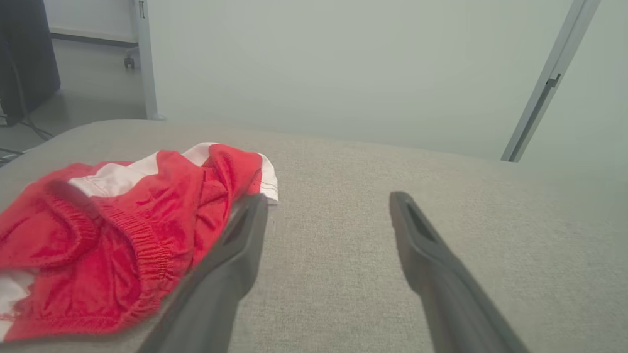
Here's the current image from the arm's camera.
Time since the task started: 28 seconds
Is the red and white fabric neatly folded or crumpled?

Crumpled

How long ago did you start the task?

28 seconds ago

Say which is more distant from the camera: the spot at x=143, y=134 or the point at x=139, y=242.

The spot at x=143, y=134

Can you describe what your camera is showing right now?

A crumpled red and white piece of fabric lies on the left of a grey surface, with two dark gripper fingers in front and pale panels behind.

